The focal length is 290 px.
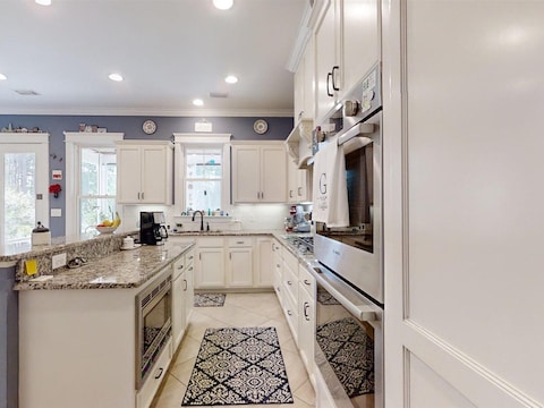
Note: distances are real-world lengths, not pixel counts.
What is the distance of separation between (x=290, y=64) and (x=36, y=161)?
14.3 ft

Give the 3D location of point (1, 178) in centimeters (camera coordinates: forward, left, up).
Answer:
(447, 445, 42)

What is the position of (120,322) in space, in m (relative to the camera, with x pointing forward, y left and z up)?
(1.49, 0.81, -0.63)

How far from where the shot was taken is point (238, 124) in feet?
15.8

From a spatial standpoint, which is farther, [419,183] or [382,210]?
[382,210]

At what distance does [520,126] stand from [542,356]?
0.31 meters

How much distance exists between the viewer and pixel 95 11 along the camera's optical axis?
2368mm

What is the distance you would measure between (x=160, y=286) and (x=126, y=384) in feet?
1.97

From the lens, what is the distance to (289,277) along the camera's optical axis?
9.16ft

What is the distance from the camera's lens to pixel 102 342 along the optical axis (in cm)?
148

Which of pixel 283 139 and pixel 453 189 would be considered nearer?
pixel 453 189

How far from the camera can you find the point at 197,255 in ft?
13.6

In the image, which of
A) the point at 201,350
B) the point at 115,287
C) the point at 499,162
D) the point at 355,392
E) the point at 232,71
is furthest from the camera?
the point at 232,71

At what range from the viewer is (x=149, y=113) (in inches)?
183

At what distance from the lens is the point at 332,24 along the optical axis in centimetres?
147

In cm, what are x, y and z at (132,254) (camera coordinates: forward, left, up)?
(241, 121, -43)

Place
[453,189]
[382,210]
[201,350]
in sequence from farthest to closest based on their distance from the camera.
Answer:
[201,350], [382,210], [453,189]

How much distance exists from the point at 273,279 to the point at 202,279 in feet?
3.39

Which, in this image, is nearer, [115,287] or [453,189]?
[453,189]

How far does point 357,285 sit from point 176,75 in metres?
3.40

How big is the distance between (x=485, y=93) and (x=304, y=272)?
1707 millimetres

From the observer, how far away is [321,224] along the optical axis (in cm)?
158

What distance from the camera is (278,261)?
12.0 feet
